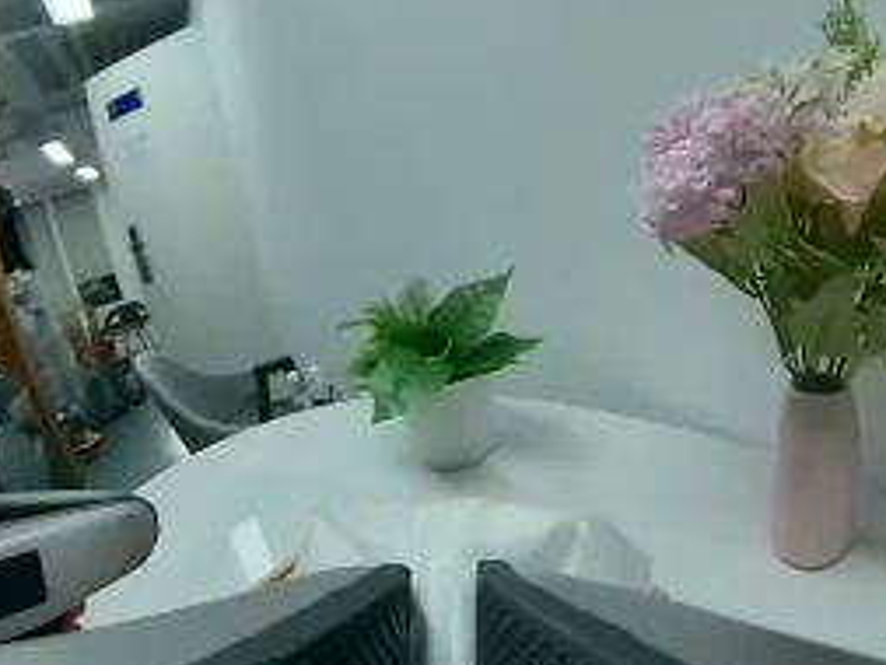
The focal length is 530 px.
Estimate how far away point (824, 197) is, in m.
0.20
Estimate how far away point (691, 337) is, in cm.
46.1
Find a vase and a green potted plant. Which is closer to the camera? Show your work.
Vase: pixel (817, 456), depth ≈ 27.3 cm
Green potted plant: pixel (425, 355), depth ≈ 47.9 cm
Depths: 27.3 < 47.9
Closer: vase
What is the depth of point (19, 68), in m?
2.85
